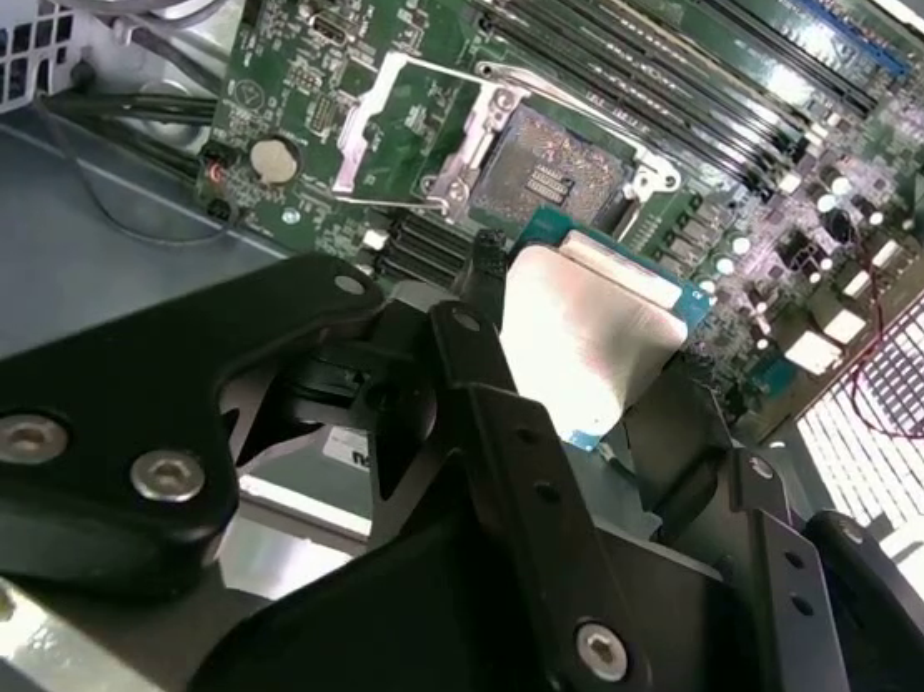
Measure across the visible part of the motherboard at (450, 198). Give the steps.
Real size: about 32.9 cm
Edge pixels: (202, 198), (911, 198)
Size in pixels = 911 - 202 = 709 px
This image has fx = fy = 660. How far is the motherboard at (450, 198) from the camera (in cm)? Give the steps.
Depth = focal length * real size / size in pixels = 660 * 32.9 / 709 = 30.6 cm
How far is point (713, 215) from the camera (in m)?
0.303
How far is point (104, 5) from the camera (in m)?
0.201
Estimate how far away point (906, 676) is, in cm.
8.9
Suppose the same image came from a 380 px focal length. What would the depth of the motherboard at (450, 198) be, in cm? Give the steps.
Depth = focal length * real size / size in pixels = 380 * 32.9 / 709 = 17.6 cm
